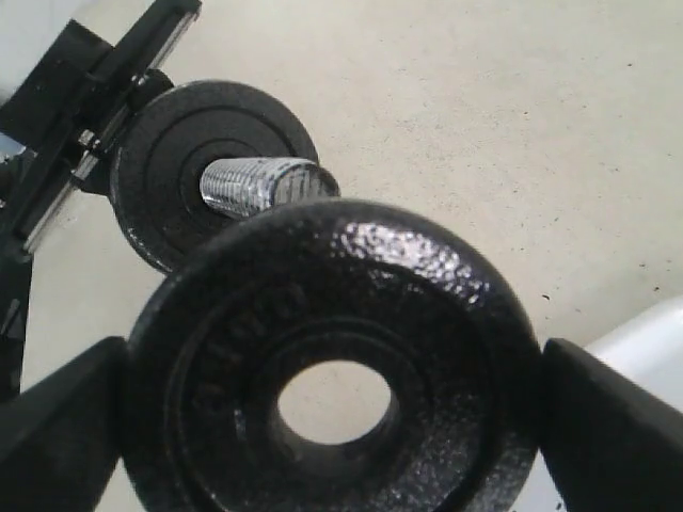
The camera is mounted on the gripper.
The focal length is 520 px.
Q: is the camera less than 200 mm away from point 32,431
(Y/N)
A: Y.
Q: So how far away from us is point 440,26 in this picture?
A: 449 mm or so.
Q: What is the distance between the camera and point 78,349?
A: Somewhere near 370 mm.
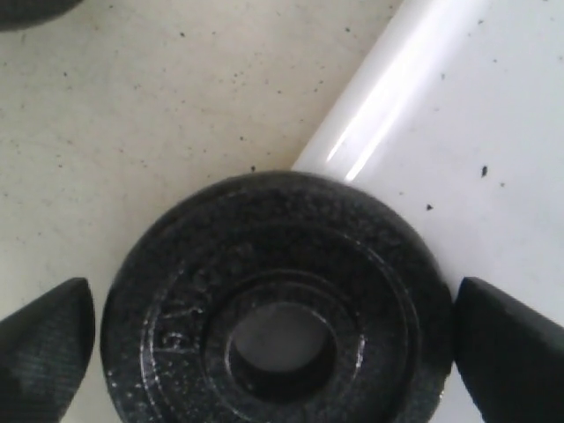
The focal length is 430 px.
Q: is the camera less than 50 mm away from point 142,376
(Y/N)
A: N.
Q: So how far away from us is point 174,370 in this picture?
A: 110 mm or so.
Q: What is the distance between the camera and point 200,330?
A: Somewhere near 108 mm.
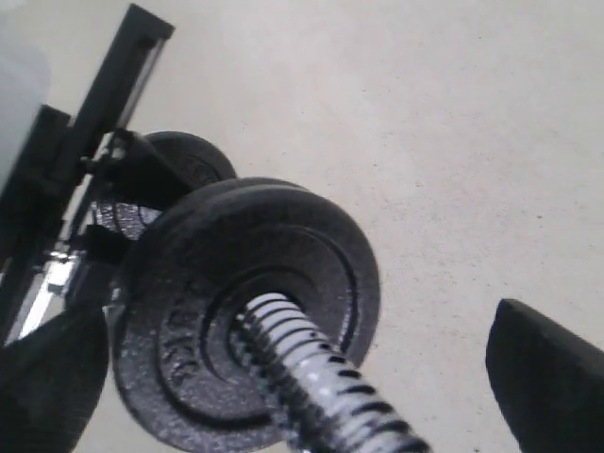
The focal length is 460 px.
Q: is the camera less than 600 mm away from point 548,95
(Y/N)
A: Y.
Q: So how far away from us is point 226,142 in this picture?
A: 380 mm or so.
Q: What is the distance between the camera and point 222,41?
A: Somewhere near 462 mm.
